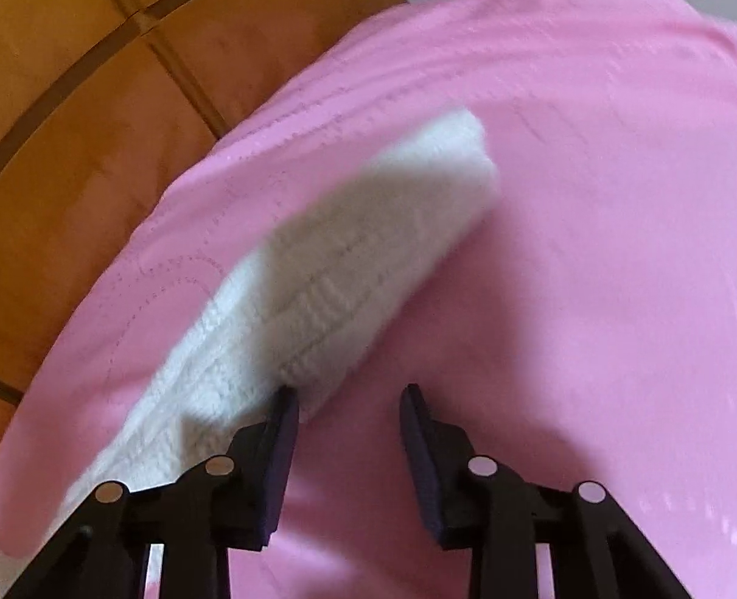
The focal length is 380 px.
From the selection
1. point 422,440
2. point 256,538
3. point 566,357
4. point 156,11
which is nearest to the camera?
point 256,538

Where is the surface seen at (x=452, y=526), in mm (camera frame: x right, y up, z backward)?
(18, -45, -64)

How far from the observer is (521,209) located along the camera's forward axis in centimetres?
15.3

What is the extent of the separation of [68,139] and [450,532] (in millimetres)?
376

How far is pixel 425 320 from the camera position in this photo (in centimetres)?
14.1

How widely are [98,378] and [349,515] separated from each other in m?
0.209

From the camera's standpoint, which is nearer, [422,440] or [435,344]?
[422,440]

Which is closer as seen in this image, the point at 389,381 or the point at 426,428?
the point at 426,428

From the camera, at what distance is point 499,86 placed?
0.207 metres

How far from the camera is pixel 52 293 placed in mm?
268

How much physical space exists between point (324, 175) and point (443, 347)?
0.141 metres

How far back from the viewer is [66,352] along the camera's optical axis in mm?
248

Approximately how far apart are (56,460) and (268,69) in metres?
0.430

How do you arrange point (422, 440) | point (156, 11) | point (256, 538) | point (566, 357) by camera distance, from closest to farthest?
point (256, 538) < point (422, 440) < point (566, 357) < point (156, 11)

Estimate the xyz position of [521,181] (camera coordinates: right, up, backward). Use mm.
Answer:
(74, 56, -162)

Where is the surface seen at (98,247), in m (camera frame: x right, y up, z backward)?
(-0.263, 0.052, -0.293)

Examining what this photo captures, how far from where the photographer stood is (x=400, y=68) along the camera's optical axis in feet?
0.861

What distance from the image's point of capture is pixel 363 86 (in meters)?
0.266

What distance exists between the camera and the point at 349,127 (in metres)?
0.240

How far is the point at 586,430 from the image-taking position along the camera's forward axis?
0.100m

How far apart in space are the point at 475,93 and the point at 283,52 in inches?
10.26

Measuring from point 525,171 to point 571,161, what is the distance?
0.027m

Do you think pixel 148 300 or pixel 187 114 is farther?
pixel 187 114
